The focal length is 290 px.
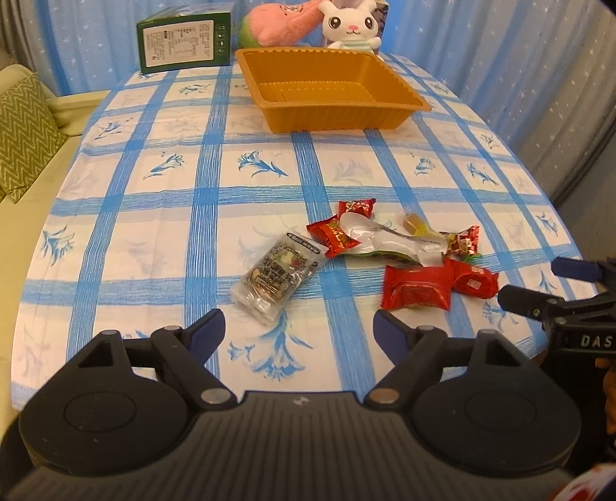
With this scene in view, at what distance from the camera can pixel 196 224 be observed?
0.901ft

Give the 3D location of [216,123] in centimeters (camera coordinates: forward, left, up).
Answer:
(38.1, 12.2, 17.5)

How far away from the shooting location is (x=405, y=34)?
2.303 feet

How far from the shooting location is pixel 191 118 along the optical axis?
0.383 meters

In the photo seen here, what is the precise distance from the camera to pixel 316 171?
34.2cm

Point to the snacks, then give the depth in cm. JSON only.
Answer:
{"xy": [383, 241], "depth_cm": 26.5}

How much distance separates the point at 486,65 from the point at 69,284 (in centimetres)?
114.8

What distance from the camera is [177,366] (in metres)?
0.070

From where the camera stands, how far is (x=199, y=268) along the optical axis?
0.247 metres

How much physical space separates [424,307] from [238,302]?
0.170 meters

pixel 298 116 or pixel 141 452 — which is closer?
pixel 141 452

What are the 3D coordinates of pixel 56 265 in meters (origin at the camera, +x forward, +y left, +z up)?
(0.219, 0.256, -0.022)

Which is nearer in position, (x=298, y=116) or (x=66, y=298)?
(x=66, y=298)

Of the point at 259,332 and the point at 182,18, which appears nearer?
the point at 259,332

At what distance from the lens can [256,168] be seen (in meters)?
0.333

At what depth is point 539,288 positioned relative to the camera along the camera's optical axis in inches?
10.86

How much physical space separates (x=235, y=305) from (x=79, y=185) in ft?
0.876

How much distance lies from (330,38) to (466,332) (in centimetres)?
61.3

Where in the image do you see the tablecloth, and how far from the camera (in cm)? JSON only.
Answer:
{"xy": [154, 216], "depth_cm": 27.4}
